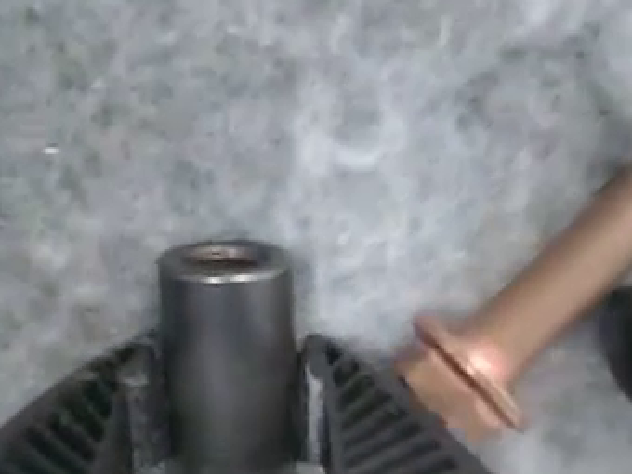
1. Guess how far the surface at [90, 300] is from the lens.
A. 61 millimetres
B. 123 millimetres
B
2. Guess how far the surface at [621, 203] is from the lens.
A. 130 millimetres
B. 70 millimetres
A
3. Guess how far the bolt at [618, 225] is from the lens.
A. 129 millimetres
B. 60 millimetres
A
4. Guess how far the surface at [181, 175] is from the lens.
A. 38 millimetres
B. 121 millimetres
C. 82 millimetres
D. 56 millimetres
B
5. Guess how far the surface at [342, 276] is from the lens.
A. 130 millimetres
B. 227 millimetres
A
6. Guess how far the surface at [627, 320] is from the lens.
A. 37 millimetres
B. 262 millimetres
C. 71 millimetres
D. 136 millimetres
D
